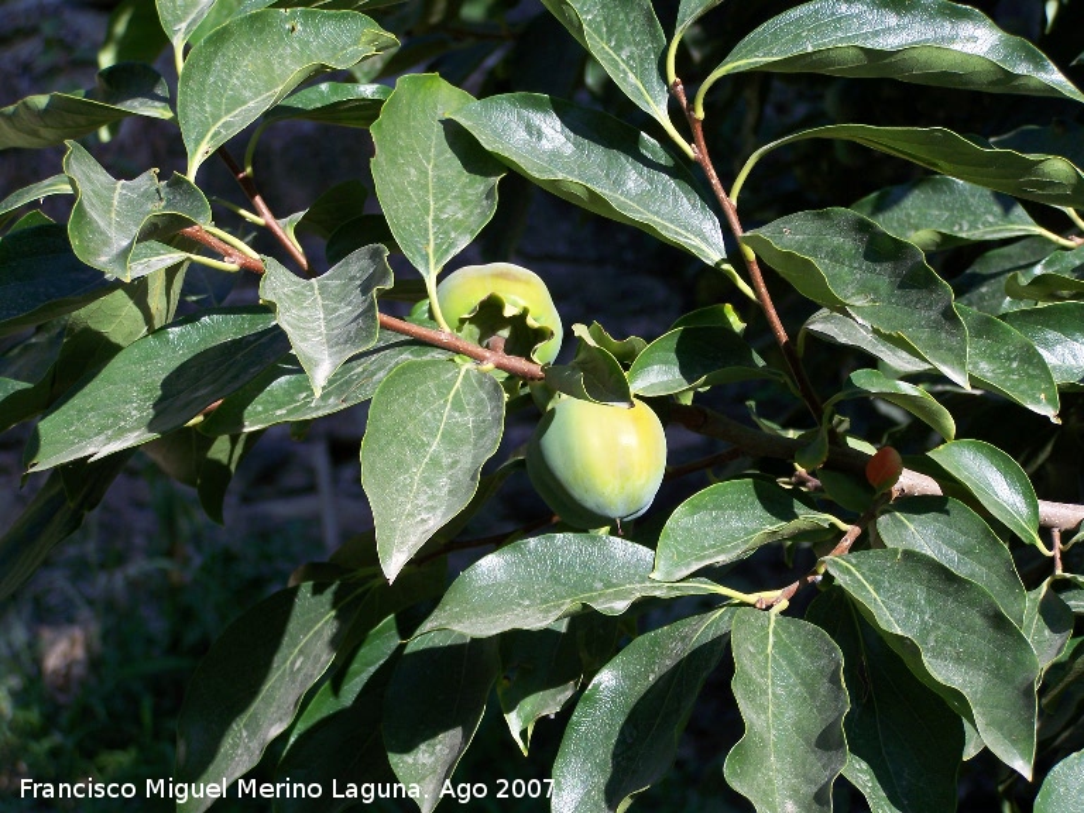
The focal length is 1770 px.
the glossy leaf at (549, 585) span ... 11 centimetres
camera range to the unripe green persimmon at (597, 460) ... 65 centimetres
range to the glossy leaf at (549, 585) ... 65 centimetres
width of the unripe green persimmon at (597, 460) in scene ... 5 centimetres
